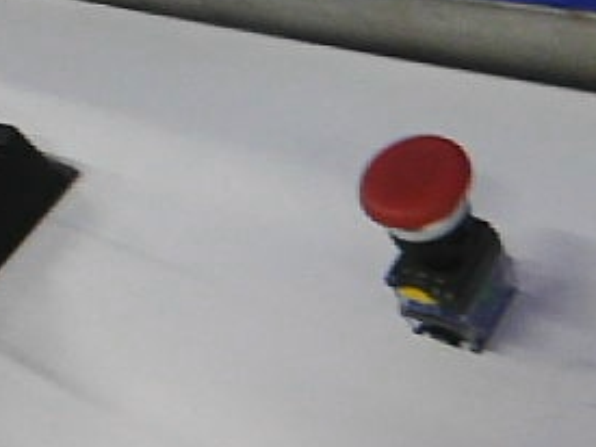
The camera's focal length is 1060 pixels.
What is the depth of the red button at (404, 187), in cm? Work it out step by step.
True size ~ 3.7 cm
Opposite edges: (364, 208), (467, 156)
Size in the image = sqrt((467 - 364)**2 + (208 - 156)**2) = 115 px
Distance from the camera = focal length * true size / size in the image = 1060 * 3.7 / 115 = 34.1 cm
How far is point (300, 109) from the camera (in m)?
0.507
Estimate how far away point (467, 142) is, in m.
0.456
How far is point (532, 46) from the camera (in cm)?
45.1
